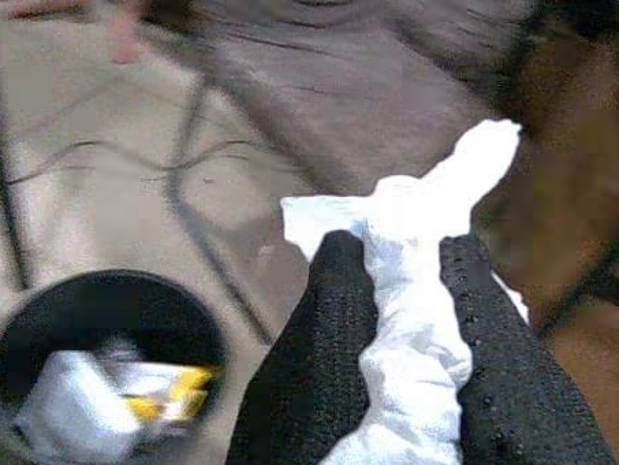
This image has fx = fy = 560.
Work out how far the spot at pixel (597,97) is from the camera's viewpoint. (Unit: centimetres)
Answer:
94.8 centimeters
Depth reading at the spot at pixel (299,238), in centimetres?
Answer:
9.4 centimeters
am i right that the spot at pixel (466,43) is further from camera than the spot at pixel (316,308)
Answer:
Yes
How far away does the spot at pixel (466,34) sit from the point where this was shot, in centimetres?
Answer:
106.6 centimeters
